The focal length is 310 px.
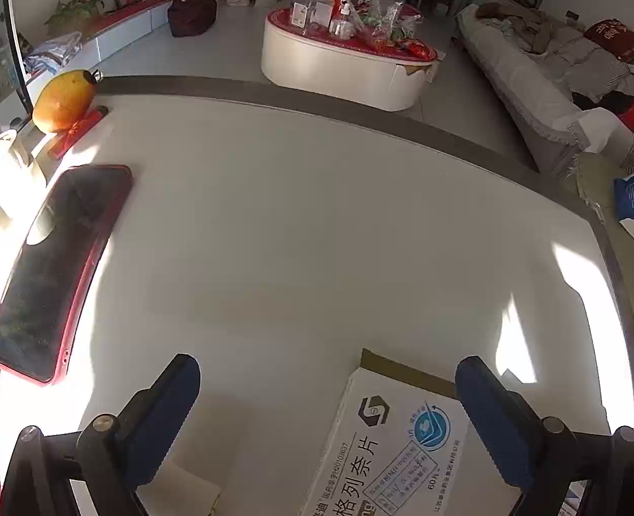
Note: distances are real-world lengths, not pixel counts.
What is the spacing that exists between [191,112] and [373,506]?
317mm

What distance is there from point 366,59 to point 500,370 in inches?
41.84

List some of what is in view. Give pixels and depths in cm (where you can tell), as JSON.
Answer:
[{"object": "sofa", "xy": [560, 70]}, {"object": "red-cased phone", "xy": [55, 272]}, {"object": "white table", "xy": [307, 232], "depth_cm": 19.6}, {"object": "cluttered coffee table", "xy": [348, 60], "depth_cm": 91.6}, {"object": "orange-yellow fruit", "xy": [62, 100]}]

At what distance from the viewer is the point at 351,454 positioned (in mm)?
116

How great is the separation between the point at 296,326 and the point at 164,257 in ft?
0.289

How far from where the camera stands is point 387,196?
0.226 m

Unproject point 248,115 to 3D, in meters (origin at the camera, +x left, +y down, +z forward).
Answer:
(0.062, -0.129, 0.255)

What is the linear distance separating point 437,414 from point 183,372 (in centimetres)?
11.8

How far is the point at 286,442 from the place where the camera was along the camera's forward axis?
12.9 cm

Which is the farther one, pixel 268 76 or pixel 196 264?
pixel 268 76

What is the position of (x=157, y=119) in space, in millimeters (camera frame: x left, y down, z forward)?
(147, -128, 237)

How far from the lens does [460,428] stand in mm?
129

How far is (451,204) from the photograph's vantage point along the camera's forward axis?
0.773 ft

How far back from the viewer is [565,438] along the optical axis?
49 millimetres

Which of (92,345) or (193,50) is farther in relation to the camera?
(193,50)

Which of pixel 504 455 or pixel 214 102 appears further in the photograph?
pixel 214 102

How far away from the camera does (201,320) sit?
15.4 cm

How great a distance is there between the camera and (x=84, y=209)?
16.3cm
